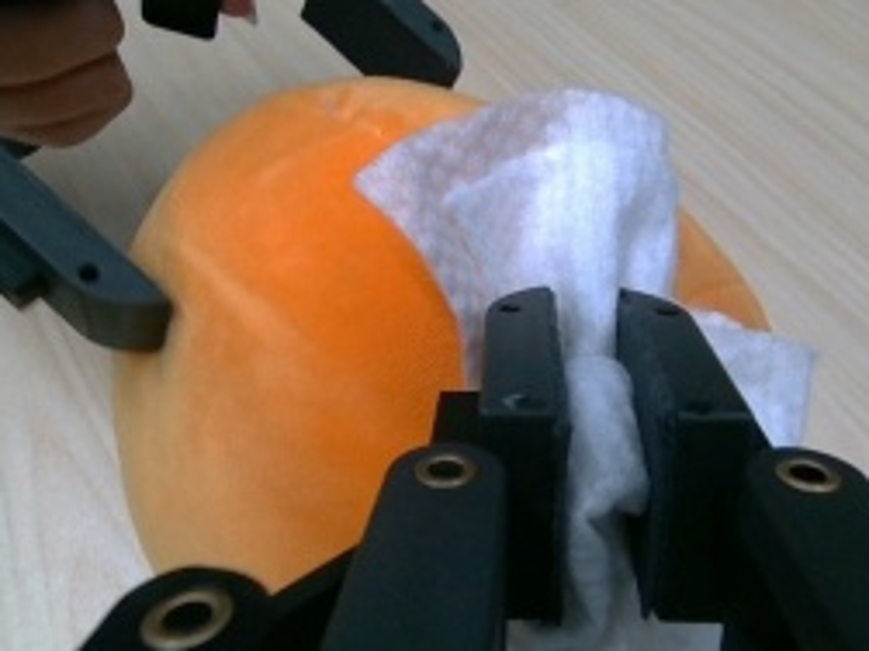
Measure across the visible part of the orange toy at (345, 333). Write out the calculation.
Physical size: about 4.4 cm
Edges: (173, 328), (460, 338)
Size in the image = sqrt((460 - 173)^2 + (338 - 328)^2) = 287 px
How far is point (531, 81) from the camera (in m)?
0.303
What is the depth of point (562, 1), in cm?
33.9
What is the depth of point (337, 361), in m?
0.102
